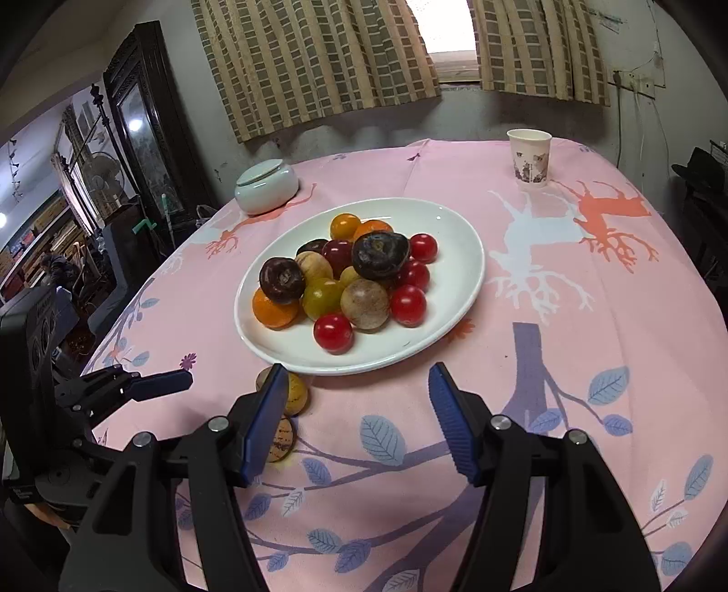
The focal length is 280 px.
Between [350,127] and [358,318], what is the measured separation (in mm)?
1062

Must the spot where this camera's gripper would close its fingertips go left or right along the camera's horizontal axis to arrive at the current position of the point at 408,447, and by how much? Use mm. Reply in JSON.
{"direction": "right", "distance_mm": 31}

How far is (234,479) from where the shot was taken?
0.061 meters

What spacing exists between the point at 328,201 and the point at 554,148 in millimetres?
493

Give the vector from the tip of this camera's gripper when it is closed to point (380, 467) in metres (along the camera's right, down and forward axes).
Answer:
(0.012, 0.076, 0.031)

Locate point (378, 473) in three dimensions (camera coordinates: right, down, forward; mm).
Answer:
(12, 116, 158)

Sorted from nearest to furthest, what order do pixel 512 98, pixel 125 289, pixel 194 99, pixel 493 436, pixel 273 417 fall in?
pixel 493 436, pixel 273 417, pixel 512 98, pixel 194 99, pixel 125 289

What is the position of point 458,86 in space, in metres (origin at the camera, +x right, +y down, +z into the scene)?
(0.353, -0.756, 0.746)

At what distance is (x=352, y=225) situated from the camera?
316 mm

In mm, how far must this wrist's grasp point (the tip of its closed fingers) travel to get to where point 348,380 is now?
92

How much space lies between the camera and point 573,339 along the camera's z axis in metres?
0.177

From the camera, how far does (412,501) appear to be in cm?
13.8

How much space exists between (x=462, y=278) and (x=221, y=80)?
1.352 metres

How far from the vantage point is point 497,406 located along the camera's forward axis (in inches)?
6.56

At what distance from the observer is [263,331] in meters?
0.259

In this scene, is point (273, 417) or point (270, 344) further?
point (270, 344)

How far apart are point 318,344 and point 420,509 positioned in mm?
148

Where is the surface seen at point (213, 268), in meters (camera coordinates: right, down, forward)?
(-0.243, -0.048, 0.415)

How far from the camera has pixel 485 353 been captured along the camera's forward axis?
7.84 inches

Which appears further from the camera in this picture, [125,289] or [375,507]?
[125,289]

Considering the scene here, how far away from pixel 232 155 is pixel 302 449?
1.522 m

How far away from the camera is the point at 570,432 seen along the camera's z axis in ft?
0.206

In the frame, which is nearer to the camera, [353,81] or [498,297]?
[498,297]

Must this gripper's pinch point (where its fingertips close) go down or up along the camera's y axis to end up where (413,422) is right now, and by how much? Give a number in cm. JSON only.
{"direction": "down", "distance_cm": 5.0}

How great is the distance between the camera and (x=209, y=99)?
1.003 meters

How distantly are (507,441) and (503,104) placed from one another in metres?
1.100

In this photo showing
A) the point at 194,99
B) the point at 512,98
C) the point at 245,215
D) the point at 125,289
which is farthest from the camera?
the point at 125,289
